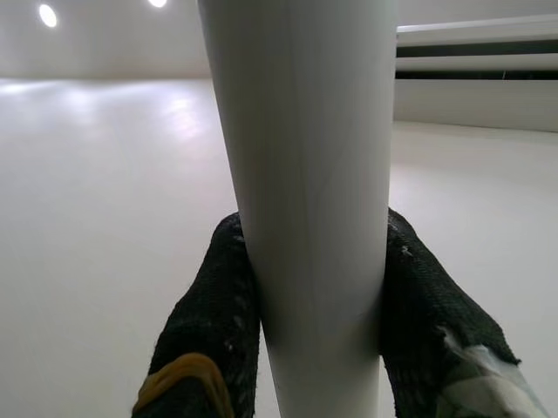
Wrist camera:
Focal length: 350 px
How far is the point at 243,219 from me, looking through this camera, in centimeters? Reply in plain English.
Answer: The distance between the lens and the point at 243,219 is 6.8 centimeters.
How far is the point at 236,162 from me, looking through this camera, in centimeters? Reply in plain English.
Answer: The distance between the lens and the point at 236,162 is 6.3 centimeters.
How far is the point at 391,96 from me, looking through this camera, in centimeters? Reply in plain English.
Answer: The distance between the lens and the point at 391,96 is 6.0 centimeters.
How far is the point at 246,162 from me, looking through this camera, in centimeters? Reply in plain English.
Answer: The distance between the lens and the point at 246,162 is 6.1 centimeters.
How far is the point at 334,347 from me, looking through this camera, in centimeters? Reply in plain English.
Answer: The distance between the lens and the point at 334,347 is 7.3 centimeters.
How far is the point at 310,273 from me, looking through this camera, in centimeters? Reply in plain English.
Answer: The distance between the lens and the point at 310,273 is 6.4 centimeters.
